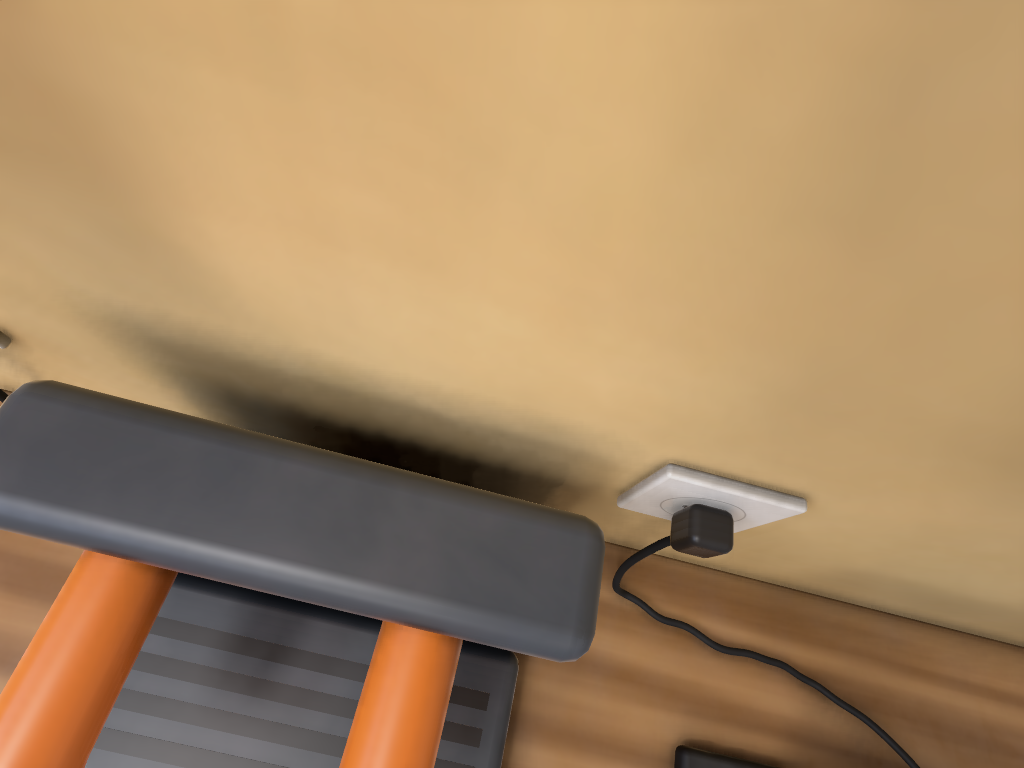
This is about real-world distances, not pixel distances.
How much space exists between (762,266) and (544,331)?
79 mm

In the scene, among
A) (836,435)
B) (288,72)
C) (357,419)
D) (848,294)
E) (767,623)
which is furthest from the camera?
(767,623)

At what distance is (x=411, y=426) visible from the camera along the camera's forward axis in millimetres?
321

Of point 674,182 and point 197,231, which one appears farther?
point 197,231

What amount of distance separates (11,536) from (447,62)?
0.533 metres

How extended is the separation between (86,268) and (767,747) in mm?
590

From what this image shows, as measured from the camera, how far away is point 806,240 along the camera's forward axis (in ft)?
0.433

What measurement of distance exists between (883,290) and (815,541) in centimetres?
27.6

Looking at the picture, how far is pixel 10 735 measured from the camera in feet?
0.626

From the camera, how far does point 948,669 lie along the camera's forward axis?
49.2 centimetres

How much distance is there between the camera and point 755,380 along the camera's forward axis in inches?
7.64

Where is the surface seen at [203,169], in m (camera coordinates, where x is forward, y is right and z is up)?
(0.156, -0.095, 0.066)

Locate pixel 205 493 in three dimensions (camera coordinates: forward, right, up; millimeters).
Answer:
(228, -138, -49)

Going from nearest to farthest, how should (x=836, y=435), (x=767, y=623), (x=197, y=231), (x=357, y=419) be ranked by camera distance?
(x=197, y=231) < (x=836, y=435) < (x=357, y=419) < (x=767, y=623)

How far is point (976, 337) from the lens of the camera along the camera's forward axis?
0.491 feet

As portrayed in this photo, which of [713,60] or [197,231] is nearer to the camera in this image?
[713,60]

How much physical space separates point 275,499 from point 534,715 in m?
0.317

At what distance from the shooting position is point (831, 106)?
0.102 meters

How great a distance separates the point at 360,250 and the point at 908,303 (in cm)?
17.0

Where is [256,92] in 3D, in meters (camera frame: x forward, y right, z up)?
(0.127, -0.064, 0.074)

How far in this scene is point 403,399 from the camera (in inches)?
11.19

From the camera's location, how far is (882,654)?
19.19 inches

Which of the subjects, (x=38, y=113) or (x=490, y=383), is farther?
(x=490, y=383)
